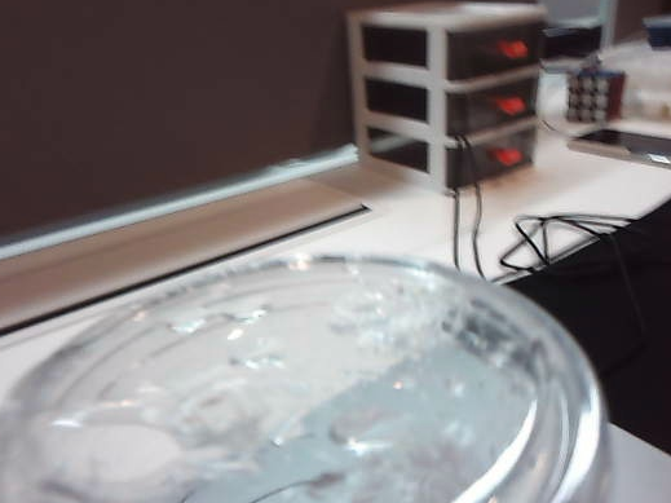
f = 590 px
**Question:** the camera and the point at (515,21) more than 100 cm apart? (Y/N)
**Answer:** N

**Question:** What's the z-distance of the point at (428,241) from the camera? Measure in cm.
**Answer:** The camera is separated from the point at (428,241) by 48.7 cm.

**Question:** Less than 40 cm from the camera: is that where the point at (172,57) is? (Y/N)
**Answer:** N

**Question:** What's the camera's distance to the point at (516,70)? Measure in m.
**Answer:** The point at (516,70) is at a depth of 0.596 m.

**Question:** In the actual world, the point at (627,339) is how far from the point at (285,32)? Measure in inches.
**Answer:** A string stretched from the point at (627,339) to the point at (285,32) would measure 17.0 in.

